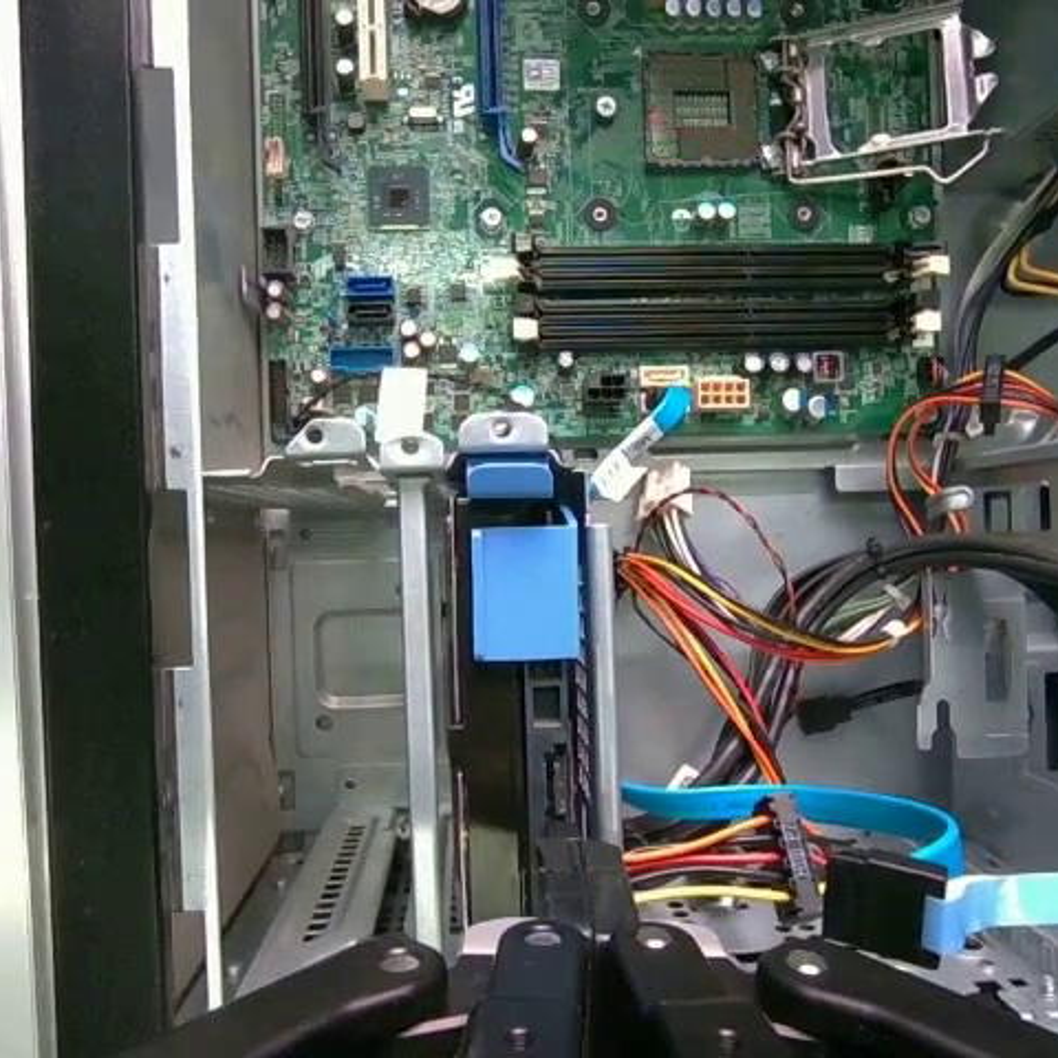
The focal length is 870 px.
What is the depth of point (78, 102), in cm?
14.9
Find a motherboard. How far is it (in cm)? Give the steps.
Position in the image: (532, 199)
Edge pixels: (263, 223), (935, 223)
Span in pixels = 935 - 263 = 672 px
Physical span: about 24.3 cm
Depth = focal length * physical span / span in pixels = 870 * 24.3 / 672 = 31.5 cm
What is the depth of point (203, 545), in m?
0.159
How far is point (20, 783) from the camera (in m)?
0.152
